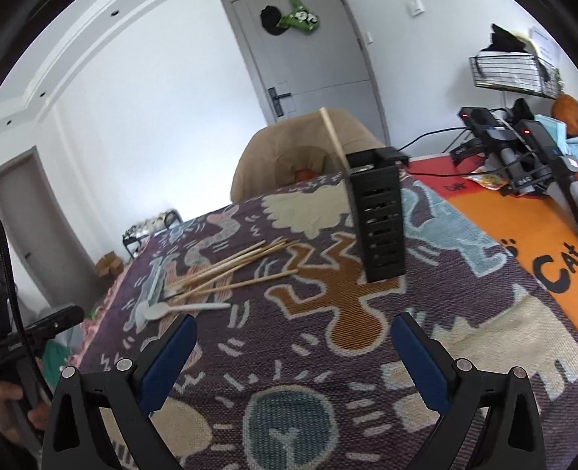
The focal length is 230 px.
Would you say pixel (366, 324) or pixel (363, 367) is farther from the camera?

Pixel (366, 324)

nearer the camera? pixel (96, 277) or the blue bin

Not visible

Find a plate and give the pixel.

No plate in this image

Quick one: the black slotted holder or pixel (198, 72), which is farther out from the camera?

Pixel (198, 72)

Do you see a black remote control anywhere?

No

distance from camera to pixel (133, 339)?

About 26 cm

